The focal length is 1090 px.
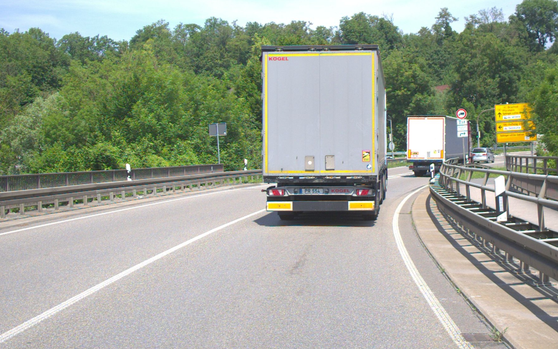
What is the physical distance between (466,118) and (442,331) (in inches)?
2116

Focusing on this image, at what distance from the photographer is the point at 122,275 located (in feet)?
46.5

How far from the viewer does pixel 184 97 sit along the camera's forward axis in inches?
2227

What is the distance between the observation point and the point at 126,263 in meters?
15.6

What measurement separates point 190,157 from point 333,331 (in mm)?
45578

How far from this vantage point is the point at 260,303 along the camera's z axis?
455 inches

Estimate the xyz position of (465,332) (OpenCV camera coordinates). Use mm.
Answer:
(1671, 1401, 9745)

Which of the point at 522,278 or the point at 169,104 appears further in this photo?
the point at 169,104

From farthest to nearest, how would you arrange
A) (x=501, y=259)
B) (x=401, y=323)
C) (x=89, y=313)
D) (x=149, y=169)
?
(x=149, y=169) > (x=501, y=259) > (x=89, y=313) > (x=401, y=323)

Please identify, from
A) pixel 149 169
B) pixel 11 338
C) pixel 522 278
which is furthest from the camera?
pixel 149 169

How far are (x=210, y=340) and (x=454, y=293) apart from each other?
4093mm

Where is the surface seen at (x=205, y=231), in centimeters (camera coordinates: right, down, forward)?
(-150, 116, 2225)

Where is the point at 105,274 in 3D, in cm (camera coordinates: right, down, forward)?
(-226, 130, 1421)

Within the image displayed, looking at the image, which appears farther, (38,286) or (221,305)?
(38,286)

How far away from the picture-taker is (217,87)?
202 ft

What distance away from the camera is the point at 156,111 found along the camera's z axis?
5589cm

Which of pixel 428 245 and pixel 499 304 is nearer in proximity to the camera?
pixel 499 304

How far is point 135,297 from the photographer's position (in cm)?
1205

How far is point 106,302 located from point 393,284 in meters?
3.57

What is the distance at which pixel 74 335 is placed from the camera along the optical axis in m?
9.47

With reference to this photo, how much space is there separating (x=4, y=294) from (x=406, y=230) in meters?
12.0

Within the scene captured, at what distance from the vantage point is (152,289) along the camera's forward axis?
42.0 ft

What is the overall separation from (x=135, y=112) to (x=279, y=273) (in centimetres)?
4482
